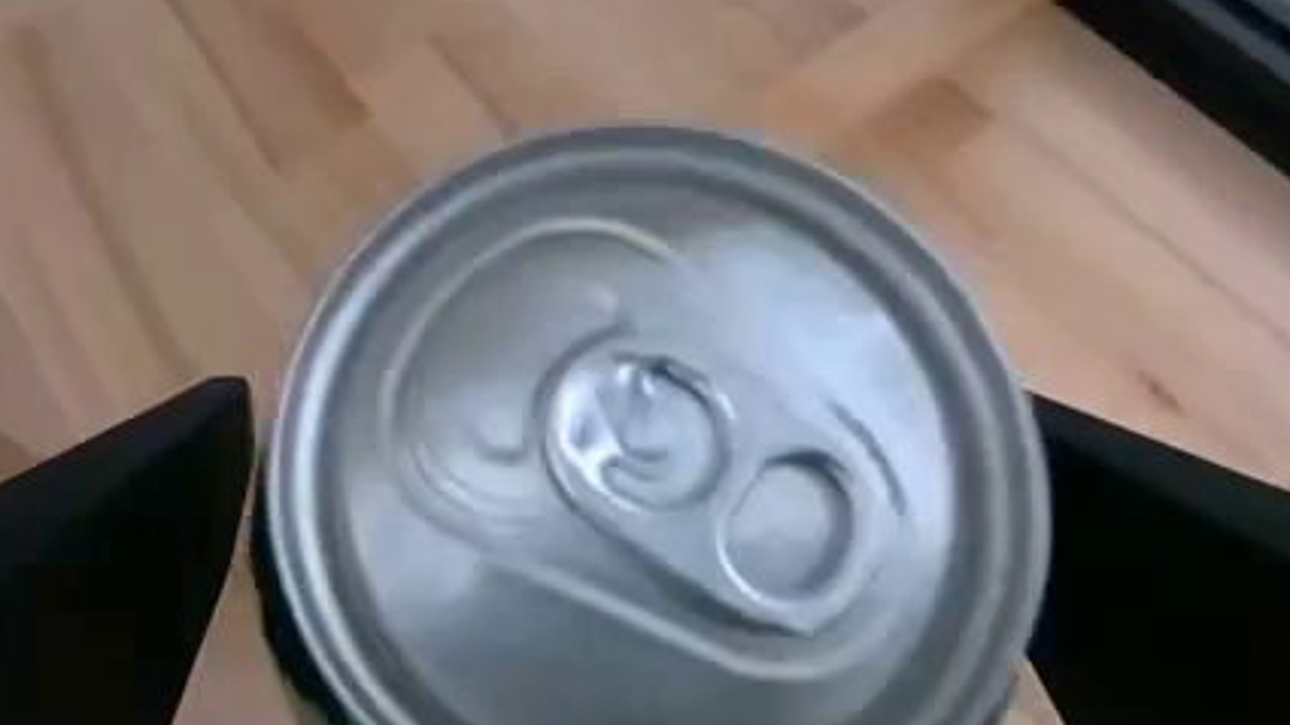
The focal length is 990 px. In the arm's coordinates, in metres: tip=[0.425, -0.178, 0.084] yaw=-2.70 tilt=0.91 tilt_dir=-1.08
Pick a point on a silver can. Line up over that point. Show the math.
Silver can: at (660, 447)
Spot straight below the gripper: (606, 408)
Gap right in the picture ≈ 0.002 m
Gap up in the picture ≈ -0.017 m
Picture right, in the arm's axes = (cos(yaw), sin(yaw)) = (cos(-2.70), sin(-2.70)) = (-0.904, -0.427)
Picture up, in the arm's axes = (-sin(yaw), cos(yaw)) = (0.427, -0.904)
Move = gap right × picture right + gap up × picture up = 0.002 × (-0.904, -0.427) + (-0.017) × (0.427, -0.904) = (-0.009, 0.015) m
Target = tip + move = (0.425, -0.178) + (-0.009, 0.015) = (0.416, -0.163) m
Length of the move = √((-0.009)² + 0.015²) = 0.017 m
Lined up already (within 0.02 m)? 0.017 < 0.02, so yes
